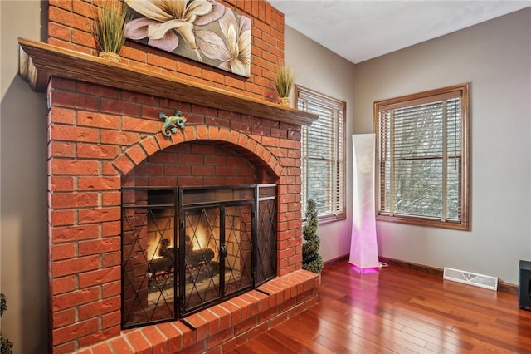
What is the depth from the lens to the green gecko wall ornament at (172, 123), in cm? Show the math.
Edges: (159, 118), (186, 118)
Actual size across the view ≈ 16.6 cm
Apparent size = 186 − 159 = 27 px
Focal length ≈ 280 px
Depth = focal length × actual size / apparent size = 280 × 16.6 / 27 = 172.1 cm
